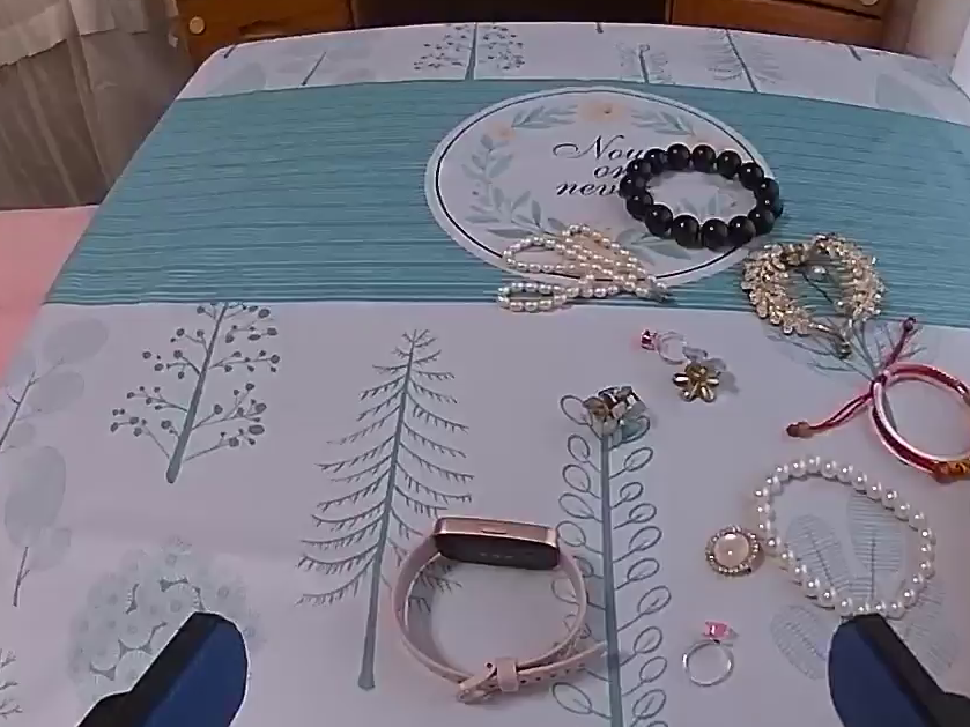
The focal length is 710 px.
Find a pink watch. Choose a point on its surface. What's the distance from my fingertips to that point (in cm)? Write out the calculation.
Where the fingertips would meet: pixel (538, 588), depth ≈ 13.1 cm
Pink watch: pixel (464, 541), depth ≈ 24.8 cm
Ahead = object depth - fingertip depth = 24.8 - 13.1 = 11.7 cm
Right of the fingertips ≈ -2.6 cm
Down from the fingertips ≈ 1.4 cm
Distance = √(ahead² + right² + down²) = √(11.7² + (-2.6)² + 1.4²) = 12.1 cm
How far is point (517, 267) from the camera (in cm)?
35.5
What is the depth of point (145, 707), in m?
0.077
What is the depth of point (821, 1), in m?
0.894
